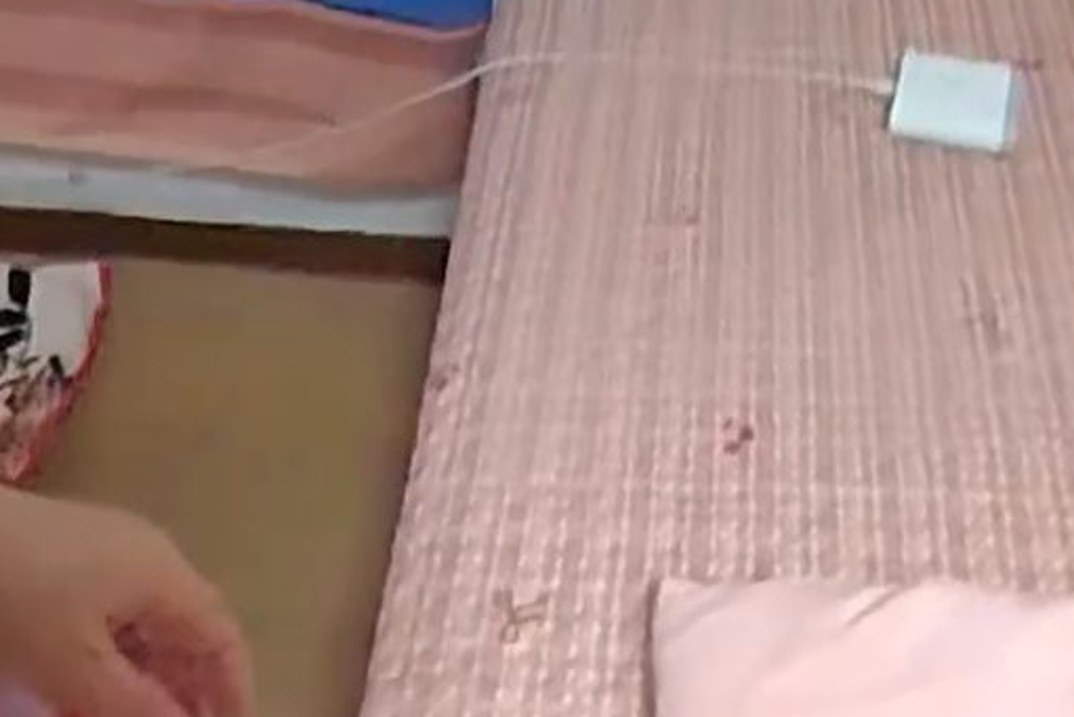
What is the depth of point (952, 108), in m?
1.024
